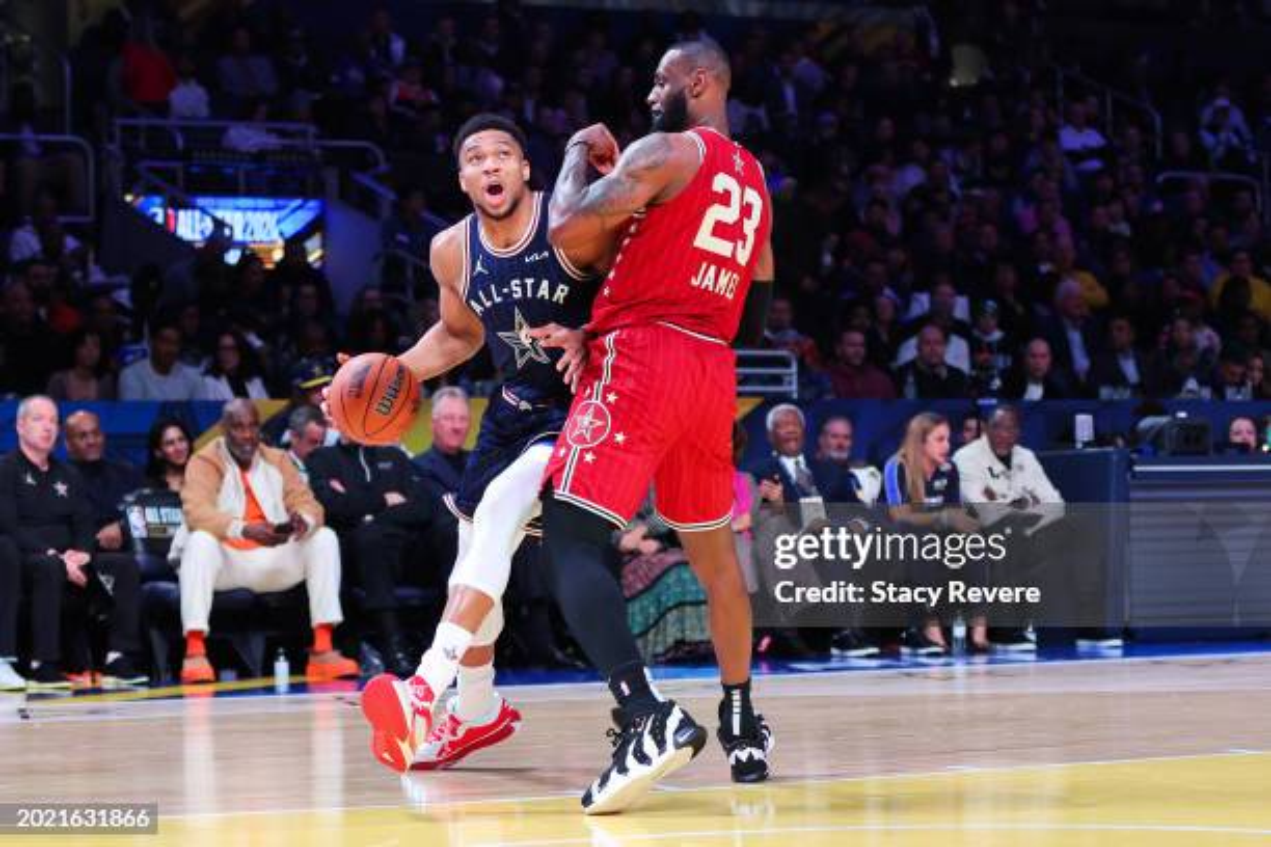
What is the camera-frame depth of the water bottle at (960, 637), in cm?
1089.1
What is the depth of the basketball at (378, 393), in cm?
583.6
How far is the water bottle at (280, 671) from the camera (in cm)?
966.4
